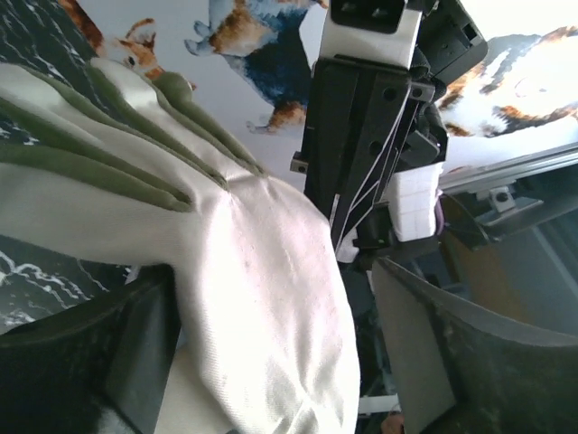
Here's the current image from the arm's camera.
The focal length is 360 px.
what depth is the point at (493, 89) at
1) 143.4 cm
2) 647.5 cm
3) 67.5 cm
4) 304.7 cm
3
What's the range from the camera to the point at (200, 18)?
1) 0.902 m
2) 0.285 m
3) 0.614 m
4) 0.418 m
3
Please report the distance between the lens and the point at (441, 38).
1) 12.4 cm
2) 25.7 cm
2
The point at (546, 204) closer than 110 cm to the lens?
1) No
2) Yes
2
